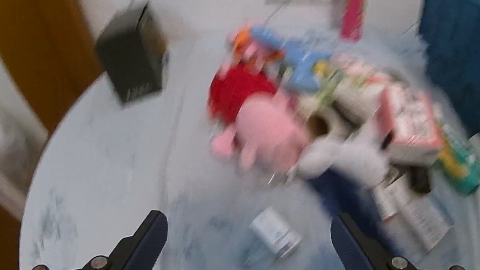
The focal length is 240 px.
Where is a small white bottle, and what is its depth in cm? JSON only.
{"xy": [276, 234], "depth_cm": 26.3}
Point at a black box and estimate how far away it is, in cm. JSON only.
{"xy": [133, 53], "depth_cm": 42.6}
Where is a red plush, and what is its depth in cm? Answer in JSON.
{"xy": [236, 91], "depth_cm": 32.9}
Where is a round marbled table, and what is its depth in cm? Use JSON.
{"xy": [103, 198], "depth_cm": 34.7}
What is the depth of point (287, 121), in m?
0.278
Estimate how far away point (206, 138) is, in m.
0.409
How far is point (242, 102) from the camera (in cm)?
32.1
